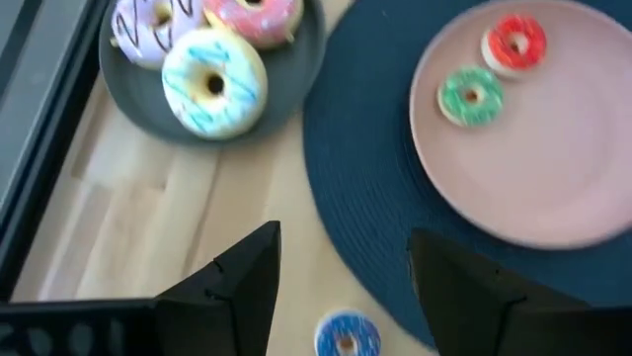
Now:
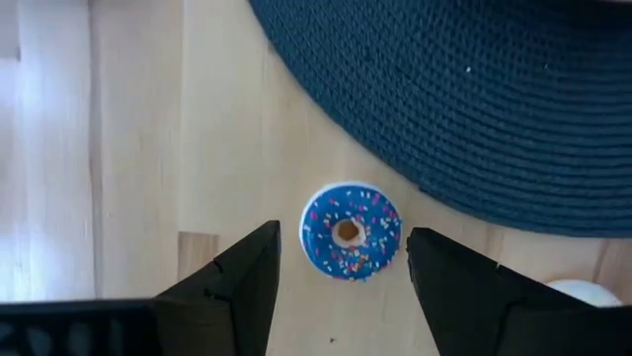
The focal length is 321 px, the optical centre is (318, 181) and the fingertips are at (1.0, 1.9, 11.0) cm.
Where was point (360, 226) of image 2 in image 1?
[355, 342]
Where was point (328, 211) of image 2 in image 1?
[337, 328]
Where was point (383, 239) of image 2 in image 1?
[368, 354]
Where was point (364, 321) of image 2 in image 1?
out of view
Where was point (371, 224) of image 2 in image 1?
[363, 344]
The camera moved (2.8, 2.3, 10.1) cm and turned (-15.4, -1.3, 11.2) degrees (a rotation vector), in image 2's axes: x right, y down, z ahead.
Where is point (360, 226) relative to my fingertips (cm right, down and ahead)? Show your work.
Same point in image 1: (355, 342)
Lens distortion: small
Corrected for the turn = (355, 342) rotated by (15.4, 1.3, -11.2) degrees = (379, 236)
Disparity in x = 379 - 360 = 19 px
Pixels from centre = 379 - 318 = 61 px
Depth = (focal length × move right - pixels from centre × move ahead) / disparity = (321 × 2.8 - 61 × 10.1) / 19 = (898.8 - 616.1) / 19 = 282.7 / 19 = 14.9 cm
Right of the camera = (x - centre x) × depth / focal length = (360 - 318) × 14.9 / 321 = 1.9 cm
Down from the camera = (y - centre y) × depth / focal length = (226 - 181) × 14.9 / 321 = 2.1 cm
From the fingertips = (right, down, depth) - fingertips = (1.9, 2.1, 14.9) - (1.0, 1.9, 11.0) = (0.9, 0.2, 3.9) cm
Would closing now pinch that exact spot? no
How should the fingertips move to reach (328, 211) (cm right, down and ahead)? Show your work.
Same point in image 1: (337, 328)
Lens distortion: small
Corrected for the turn = (337, 328) rotated by (15.4, 1.3, -11.2) degrees = (361, 227)
Disparity in x = 361 - 328 = 33 px
Pixels from centre = 361 - 318 = 43 px
Depth = (focal length × move right - pixels from centre × move ahead) / disparity = (321 × 2.8 - 43 × 10.1) / 33 = (898.8 - 434.3) / 33 = 464.5 / 33 = 14.1 cm
Right of the camera = (x - centre x) × depth / focal length = (328 - 318) × 14.1 / 321 = 0.4 cm
Down from the camera = (y - centre y) × depth / focal length = (211 - 181) × 14.1 / 321 = 1.3 cm
From the fingertips = (right, down, depth) - fingertips = (0.4, 1.3, 14.1) - (1.0, 1.9, 11.0) = (-0.6, -0.6, 3.1) cm
Would closing now pinch that exact spot? no
